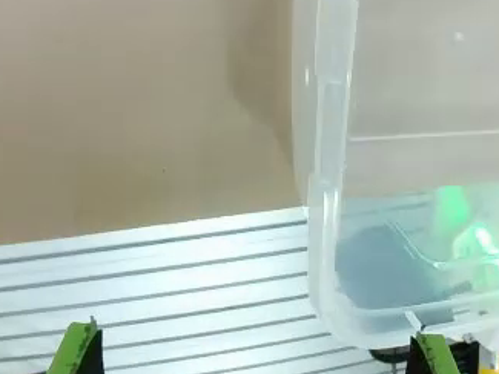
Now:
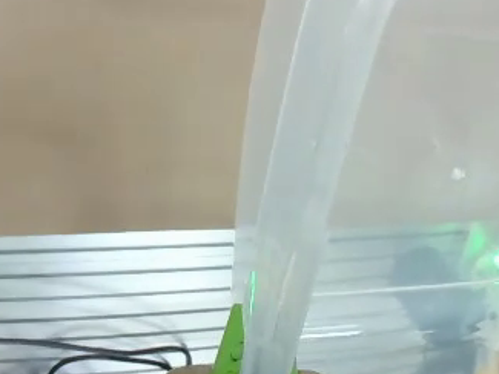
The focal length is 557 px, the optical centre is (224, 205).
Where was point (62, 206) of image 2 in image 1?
out of view
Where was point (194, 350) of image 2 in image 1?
hidden
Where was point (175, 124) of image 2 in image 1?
out of view
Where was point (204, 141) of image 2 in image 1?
out of view
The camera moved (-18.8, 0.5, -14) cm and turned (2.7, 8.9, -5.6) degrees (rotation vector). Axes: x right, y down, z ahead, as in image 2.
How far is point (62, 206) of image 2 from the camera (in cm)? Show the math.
In image 1: out of view, so can't triangulate
Depth ≈ 34.4 cm
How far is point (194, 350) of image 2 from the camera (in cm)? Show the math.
In image 1: hidden, so can't triangulate
Depth ≈ 64.4 cm
